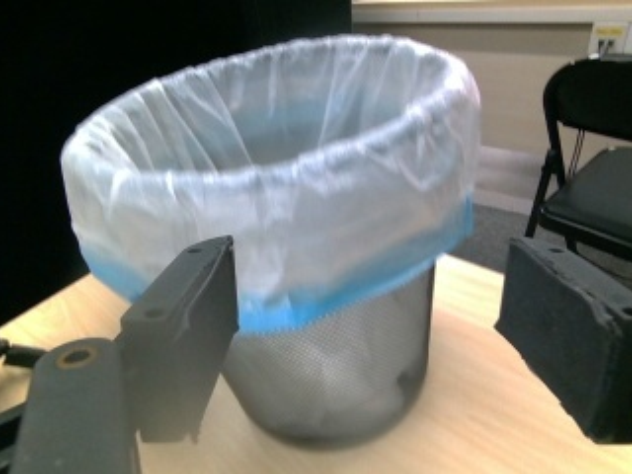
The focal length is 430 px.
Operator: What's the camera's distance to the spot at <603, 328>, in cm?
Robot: ~6.8 cm
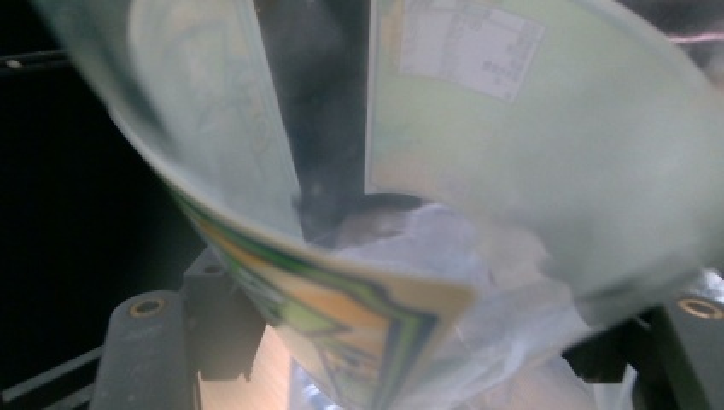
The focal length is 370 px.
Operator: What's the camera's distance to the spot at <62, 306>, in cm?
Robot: ~105.2 cm
